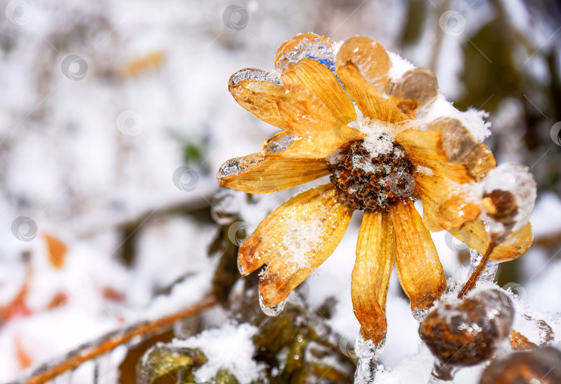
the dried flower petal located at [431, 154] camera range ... 9.2 centimeters
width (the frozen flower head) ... 5.2 centimeters
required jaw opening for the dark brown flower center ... 1.4 centimeters
